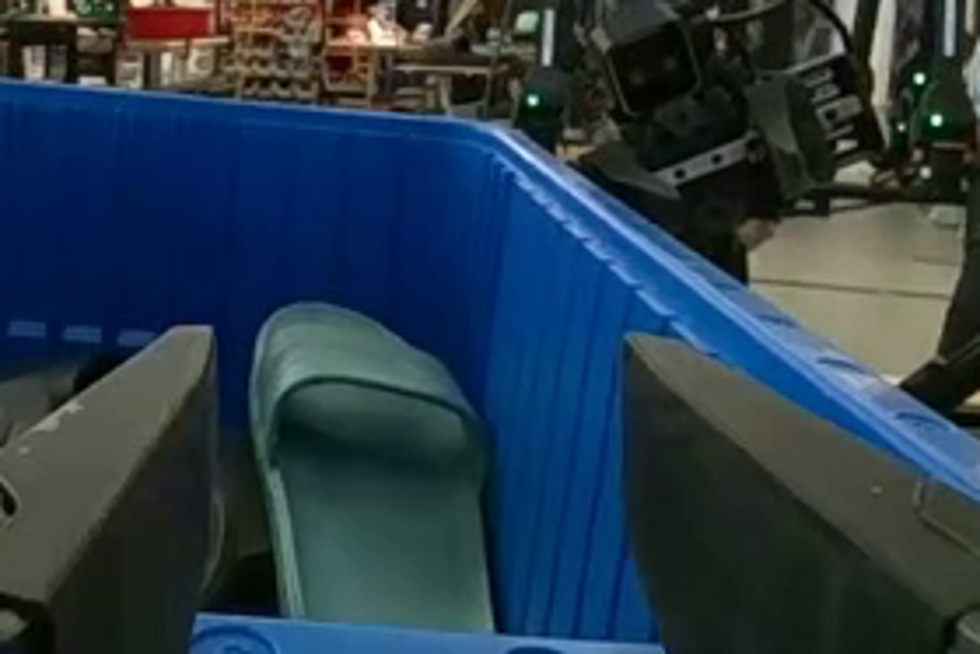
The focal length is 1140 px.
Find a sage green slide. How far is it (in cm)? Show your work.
Location: (362, 414)
Edges: (260, 473), (484, 464)
Size in pixels = √((484 − 260)² + (473 − 464)²) = 224 px
True size ≈ 9.7 cm
Depth = focal length × true size / size in pixels = 1140 × 9.7 / 224 = 49.4 cm
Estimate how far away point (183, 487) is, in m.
0.09
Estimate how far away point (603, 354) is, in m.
0.36
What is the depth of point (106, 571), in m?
0.07
